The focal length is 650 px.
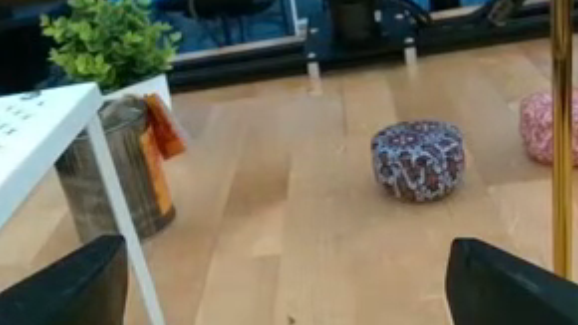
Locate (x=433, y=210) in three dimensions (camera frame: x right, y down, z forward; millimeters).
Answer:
(97, 33, 455)

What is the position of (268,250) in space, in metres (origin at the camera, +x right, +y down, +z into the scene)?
(-0.016, 0.059, 0.440)

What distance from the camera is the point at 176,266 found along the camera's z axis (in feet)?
1.448

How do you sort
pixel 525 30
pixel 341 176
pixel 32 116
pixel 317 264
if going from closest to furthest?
pixel 32 116 → pixel 317 264 → pixel 341 176 → pixel 525 30

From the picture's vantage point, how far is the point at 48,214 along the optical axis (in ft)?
1.785

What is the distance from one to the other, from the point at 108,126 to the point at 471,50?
0.454 metres

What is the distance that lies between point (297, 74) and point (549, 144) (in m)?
0.357

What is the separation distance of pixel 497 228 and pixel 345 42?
386 mm

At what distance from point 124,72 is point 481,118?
1.053ft

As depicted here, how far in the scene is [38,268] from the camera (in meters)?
0.467

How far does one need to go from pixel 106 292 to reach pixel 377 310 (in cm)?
29.8

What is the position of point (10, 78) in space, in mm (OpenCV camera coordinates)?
(-1129, -339, 2508)

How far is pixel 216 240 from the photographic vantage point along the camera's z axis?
18.23 inches

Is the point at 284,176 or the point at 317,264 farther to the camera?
the point at 284,176

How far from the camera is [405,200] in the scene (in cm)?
47.2

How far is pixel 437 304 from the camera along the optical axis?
368 millimetres

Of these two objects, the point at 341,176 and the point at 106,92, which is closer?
the point at 341,176

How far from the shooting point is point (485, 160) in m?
0.506

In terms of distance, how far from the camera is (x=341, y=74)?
0.743 metres

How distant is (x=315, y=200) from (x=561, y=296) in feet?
1.336

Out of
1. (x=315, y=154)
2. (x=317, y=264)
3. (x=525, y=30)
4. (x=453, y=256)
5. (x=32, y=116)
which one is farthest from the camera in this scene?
(x=525, y=30)

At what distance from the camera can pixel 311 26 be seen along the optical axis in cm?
83.1

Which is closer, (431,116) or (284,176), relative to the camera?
(284,176)
